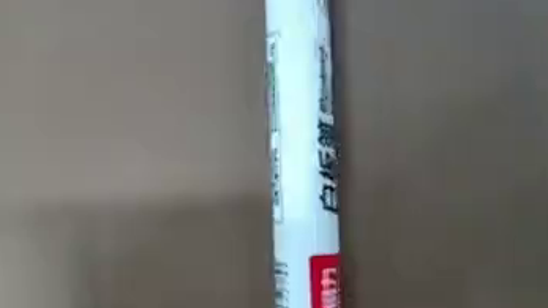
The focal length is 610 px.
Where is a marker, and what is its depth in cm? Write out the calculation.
Location: (299, 52)
Endpoints: (272, 216), (337, 213)
Apparent size = √((337 − 272)² + (216 − 213)²) = 65 px
True size ≈ 1.5 cm
Distance = focal length × true size ÷ apparent size = 610 × 1.5 ÷ 65 = 14.1 cm
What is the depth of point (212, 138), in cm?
15.3
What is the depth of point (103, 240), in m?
0.155
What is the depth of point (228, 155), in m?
0.152
